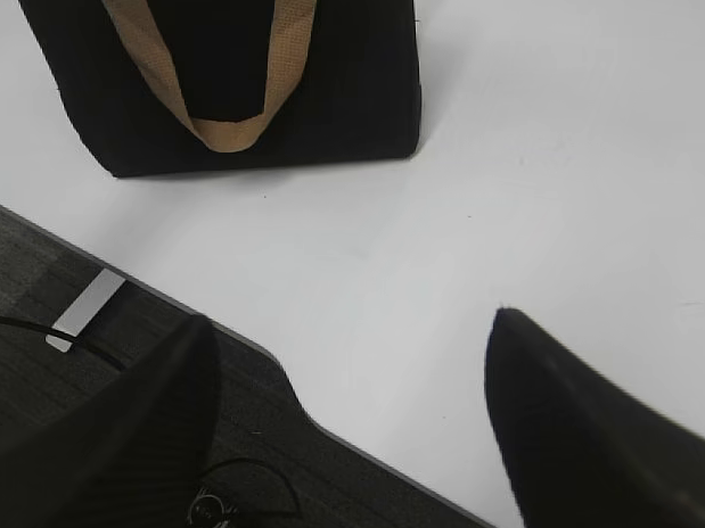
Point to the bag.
(335, 91)
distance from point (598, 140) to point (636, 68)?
0.084m.
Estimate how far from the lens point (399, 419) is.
0.321m.
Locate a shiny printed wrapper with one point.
Shiny printed wrapper not found.
